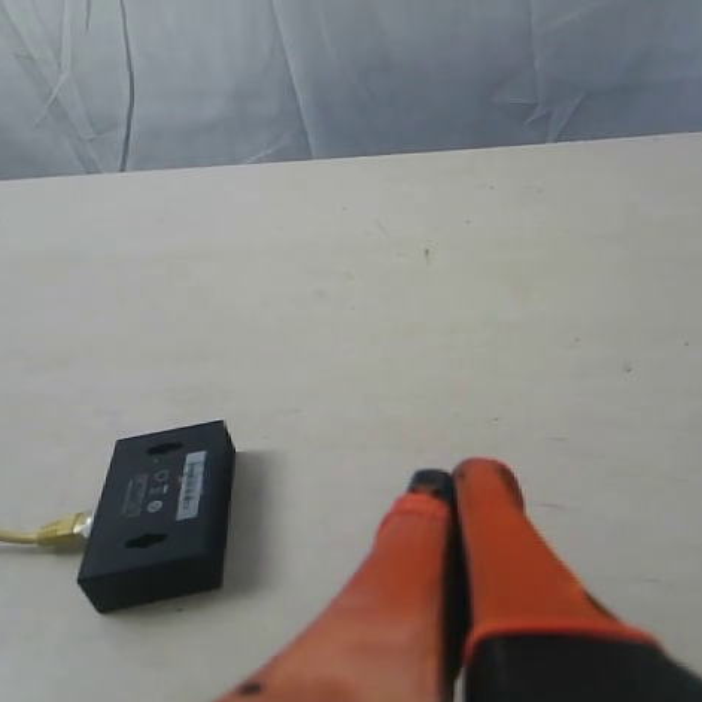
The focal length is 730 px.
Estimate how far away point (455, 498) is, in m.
0.104
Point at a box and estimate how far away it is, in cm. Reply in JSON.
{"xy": [161, 514], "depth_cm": 32.4}
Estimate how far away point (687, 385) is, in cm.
39.0
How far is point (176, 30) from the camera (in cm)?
77.0
